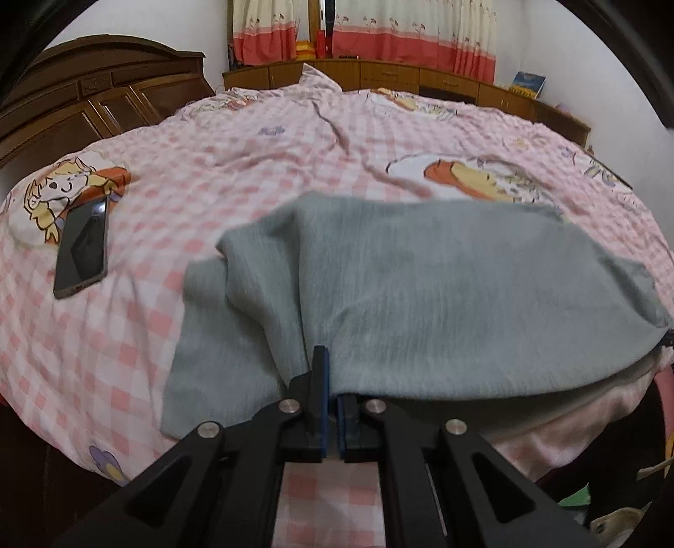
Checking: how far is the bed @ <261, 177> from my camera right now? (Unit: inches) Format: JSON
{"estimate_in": 12.6}

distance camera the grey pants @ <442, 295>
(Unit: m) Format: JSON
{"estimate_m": 0.137}

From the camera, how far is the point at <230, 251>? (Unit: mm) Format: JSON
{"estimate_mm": 161}

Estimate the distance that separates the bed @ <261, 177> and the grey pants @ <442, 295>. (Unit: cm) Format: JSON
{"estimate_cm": 28.6}

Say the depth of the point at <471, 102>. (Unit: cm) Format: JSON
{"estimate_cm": 165.8}

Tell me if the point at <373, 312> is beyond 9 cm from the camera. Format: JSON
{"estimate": true}

